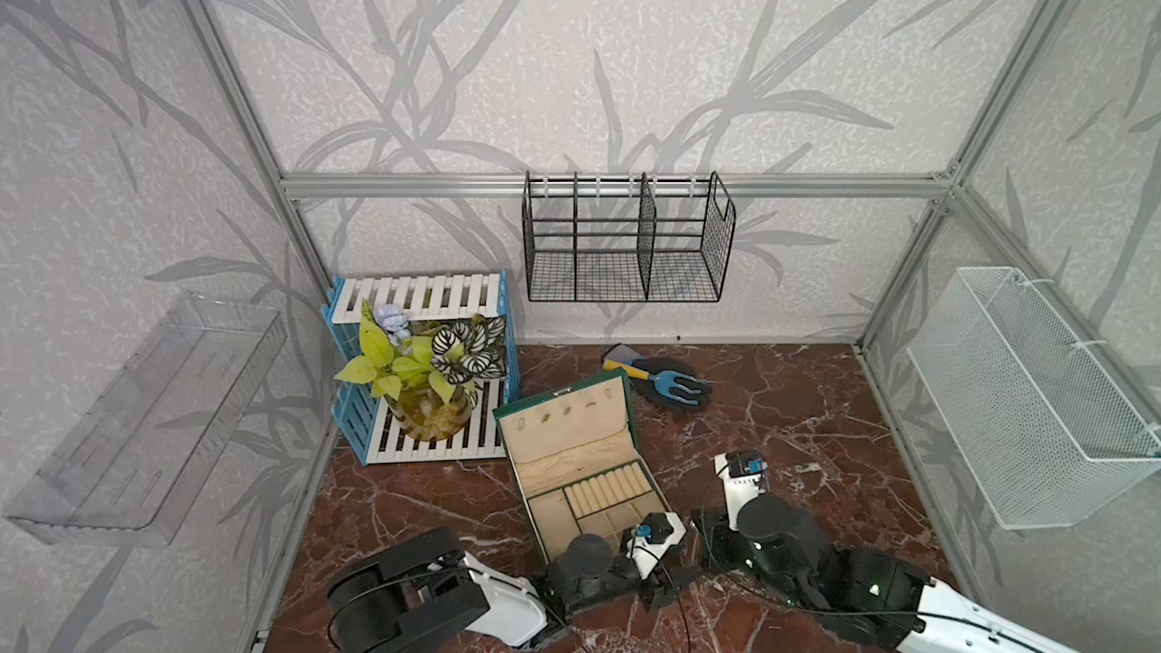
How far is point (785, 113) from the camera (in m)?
0.893
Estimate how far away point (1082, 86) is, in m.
0.740
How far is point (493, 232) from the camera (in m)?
1.059
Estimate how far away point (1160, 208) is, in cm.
64.1
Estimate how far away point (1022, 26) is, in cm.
79.1
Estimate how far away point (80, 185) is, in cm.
60.7
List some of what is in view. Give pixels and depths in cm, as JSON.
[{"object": "black blue garden glove", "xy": [619, 354], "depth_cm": 119.8}, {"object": "blue fork yellow handle", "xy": [666, 384], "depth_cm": 112.0}, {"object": "glass vase with artificial plants", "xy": [427, 373], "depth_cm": 84.9}, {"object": "blue white picket plant stand", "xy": [425, 367], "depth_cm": 85.1}]
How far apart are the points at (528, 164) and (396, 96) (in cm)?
23.3
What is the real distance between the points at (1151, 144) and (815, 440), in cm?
62.2
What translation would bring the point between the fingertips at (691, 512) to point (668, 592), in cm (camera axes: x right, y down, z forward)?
-3.5, 10.1, -2.2
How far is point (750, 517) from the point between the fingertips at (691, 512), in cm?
19.5
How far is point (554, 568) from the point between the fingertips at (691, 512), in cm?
20.9
